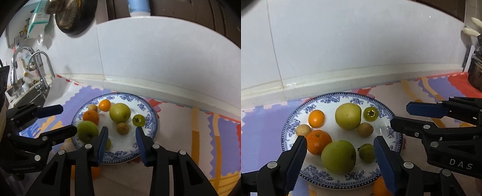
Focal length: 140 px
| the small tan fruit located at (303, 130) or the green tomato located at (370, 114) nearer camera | the small tan fruit |
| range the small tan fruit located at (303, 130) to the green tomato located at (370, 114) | 0.127 metres |
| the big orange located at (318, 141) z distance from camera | 0.190 metres |
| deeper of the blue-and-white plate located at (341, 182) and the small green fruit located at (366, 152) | the small green fruit |
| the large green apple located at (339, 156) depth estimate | 0.162 metres |
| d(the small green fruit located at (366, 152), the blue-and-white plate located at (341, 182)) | 0.055 metres |
